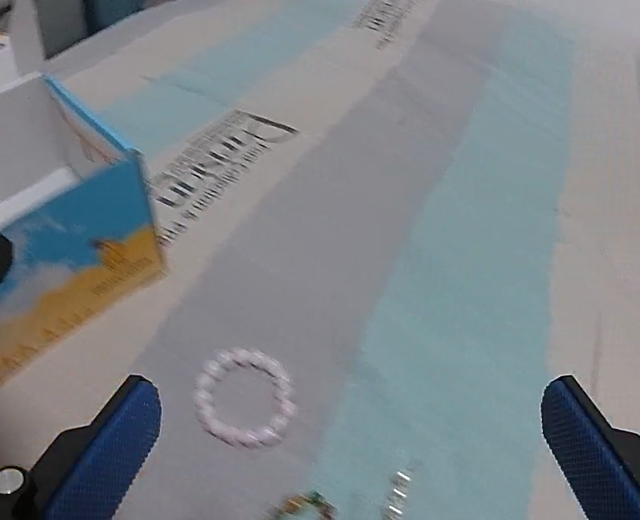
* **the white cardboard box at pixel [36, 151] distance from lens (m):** 0.441
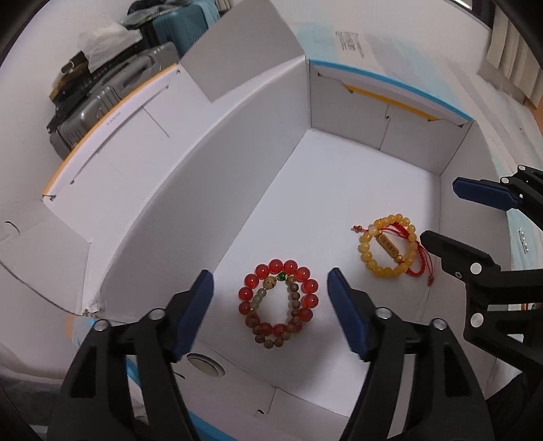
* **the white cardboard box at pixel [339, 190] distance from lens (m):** 0.239
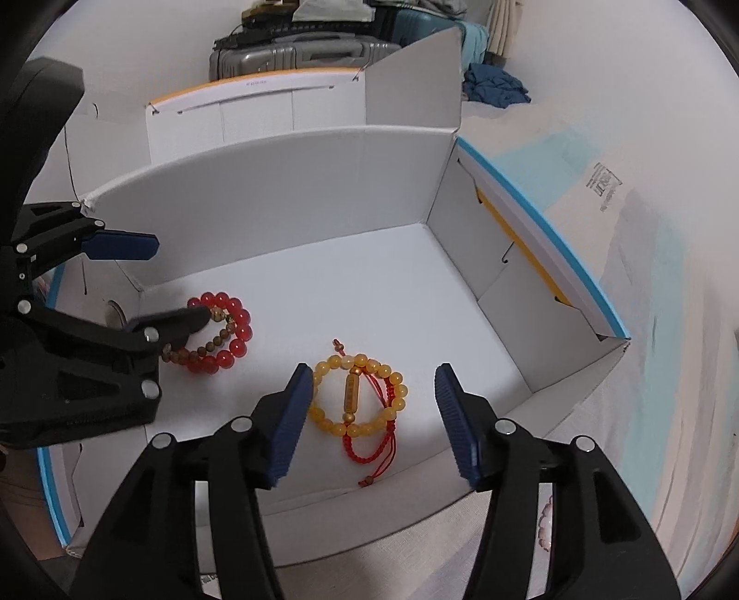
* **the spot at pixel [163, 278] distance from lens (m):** 0.218
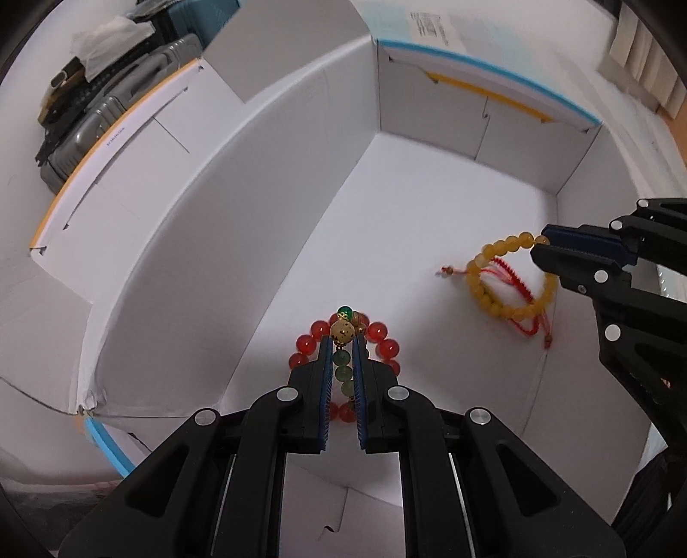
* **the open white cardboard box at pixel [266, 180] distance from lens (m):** 0.142
